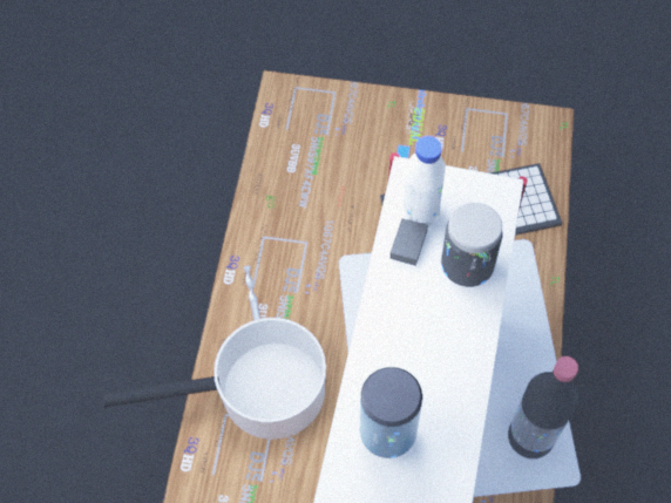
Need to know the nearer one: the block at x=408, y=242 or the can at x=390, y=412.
The closer one is the can.
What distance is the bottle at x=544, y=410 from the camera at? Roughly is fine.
Roughly 1.4 metres from the viewpoint.
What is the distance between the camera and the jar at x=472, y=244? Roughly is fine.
Roughly 1.1 metres from the viewpoint.
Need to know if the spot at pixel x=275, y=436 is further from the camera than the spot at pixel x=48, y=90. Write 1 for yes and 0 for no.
0
